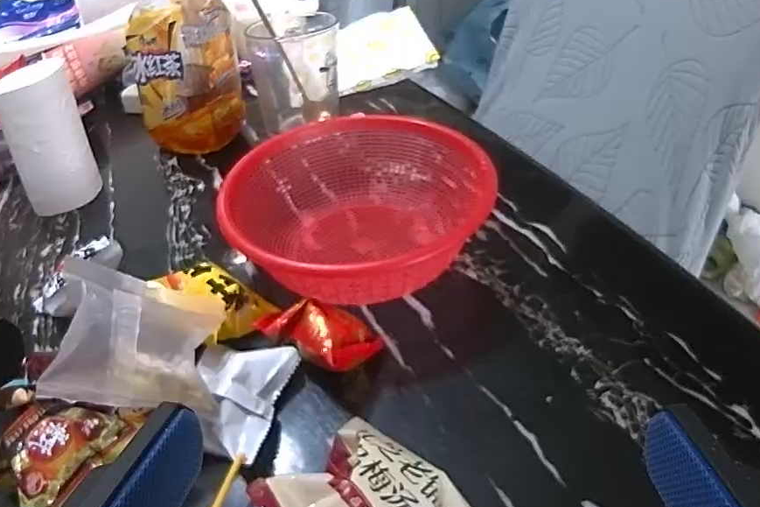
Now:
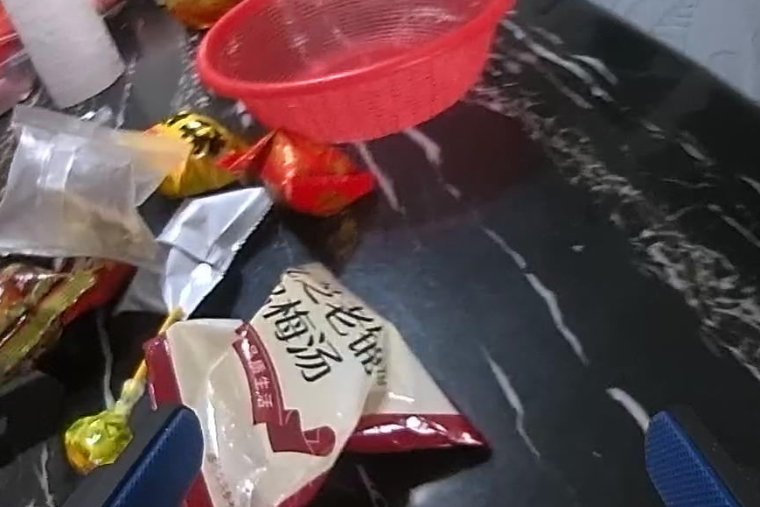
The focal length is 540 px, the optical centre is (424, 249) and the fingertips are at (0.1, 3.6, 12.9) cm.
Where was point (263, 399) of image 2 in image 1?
out of view
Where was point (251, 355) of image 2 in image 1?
[358, 504]
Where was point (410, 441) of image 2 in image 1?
out of view
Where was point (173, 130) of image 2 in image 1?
[199, 283]
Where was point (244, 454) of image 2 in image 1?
out of view
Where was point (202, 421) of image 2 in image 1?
out of view
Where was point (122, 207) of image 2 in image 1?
[183, 366]
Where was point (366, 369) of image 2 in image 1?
[434, 506]
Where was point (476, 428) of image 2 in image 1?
out of view
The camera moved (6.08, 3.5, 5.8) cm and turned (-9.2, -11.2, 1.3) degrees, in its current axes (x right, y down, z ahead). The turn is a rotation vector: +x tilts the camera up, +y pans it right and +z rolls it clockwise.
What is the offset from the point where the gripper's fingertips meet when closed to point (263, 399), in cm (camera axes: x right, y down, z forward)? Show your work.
In image 1: out of view, so can't triangulate
Depth by eye: about 13.1 cm
Right of the camera: about -4.2 cm
Down from the camera: about 3.9 cm
Offset = (right, down, depth) - fingertips = (-4.2, 3.9, 13.1) - (0.1, 3.6, 12.9) = (-4.3, 0.3, 0.2) cm
Would closing now pinch that exact spot? maybe
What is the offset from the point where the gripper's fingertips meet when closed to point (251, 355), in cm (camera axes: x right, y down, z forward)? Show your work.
In image 1: (358, 504)
Lens distortion: significant, but it mostly cancels in the depth
Without the rotation = (358, 504) rotated by (9.2, 11.2, -1.3) degrees = (469, 404)
Parallax in x = 469 - 251 = 218 px
Pixels from centre = 469 - 424 = 45 px
Depth = (focal length * move right - pixels from centre * move ahead) / parallax = (540 * 6.08 - 45 * 5.8) / 218 = (3283.2 - 261) / 218 = 3022.2 / 218 = 13.9 cm
Right of the camera: about -4.7 cm
Down from the camera: about 2.9 cm
Offset = (right, down, depth) - fingertips = (-4.7, 2.9, 13.9) - (0.1, 3.6, 12.9) = (-4.8, -0.7, 1.0) cm
Would closing now pinch that exact spot? maybe
